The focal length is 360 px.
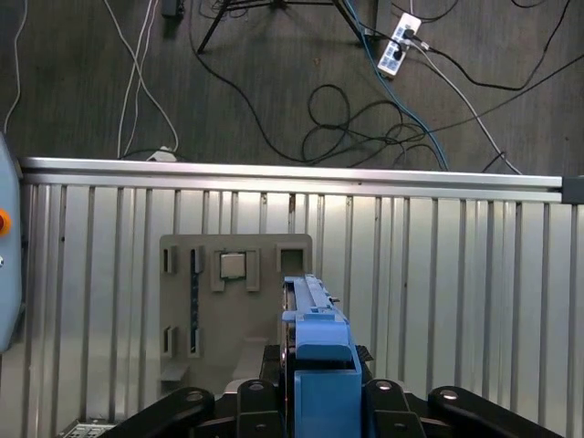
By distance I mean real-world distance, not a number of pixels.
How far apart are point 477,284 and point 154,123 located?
123.6 cm

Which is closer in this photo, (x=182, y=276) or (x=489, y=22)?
(x=182, y=276)

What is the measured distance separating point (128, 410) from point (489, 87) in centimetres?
153.2

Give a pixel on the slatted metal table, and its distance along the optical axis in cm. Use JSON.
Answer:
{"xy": [438, 275], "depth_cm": 50.5}

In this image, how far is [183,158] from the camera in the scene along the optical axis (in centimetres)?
135.3

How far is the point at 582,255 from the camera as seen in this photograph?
0.507 m

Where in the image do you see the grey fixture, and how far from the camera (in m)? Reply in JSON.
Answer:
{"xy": [233, 302], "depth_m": 0.492}

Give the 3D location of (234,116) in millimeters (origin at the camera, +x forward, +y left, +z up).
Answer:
(1356, 209, 400)

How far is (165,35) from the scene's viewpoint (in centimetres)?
135.7

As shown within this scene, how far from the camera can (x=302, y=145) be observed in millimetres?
1356

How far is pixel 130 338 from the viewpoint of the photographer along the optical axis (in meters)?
0.500

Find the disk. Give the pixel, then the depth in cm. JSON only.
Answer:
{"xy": [309, 296], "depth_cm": 17.9}

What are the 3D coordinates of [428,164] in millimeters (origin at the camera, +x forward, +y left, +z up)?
(1353, -519, 219)

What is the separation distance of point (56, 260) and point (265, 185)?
310 mm

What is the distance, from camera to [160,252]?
1.550 ft

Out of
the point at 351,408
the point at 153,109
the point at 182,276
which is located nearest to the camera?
the point at 351,408

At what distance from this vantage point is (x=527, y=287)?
1.658ft

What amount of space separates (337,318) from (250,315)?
0.373 meters

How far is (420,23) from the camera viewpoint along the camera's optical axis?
4.468ft

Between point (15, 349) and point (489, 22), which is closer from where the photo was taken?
point (15, 349)
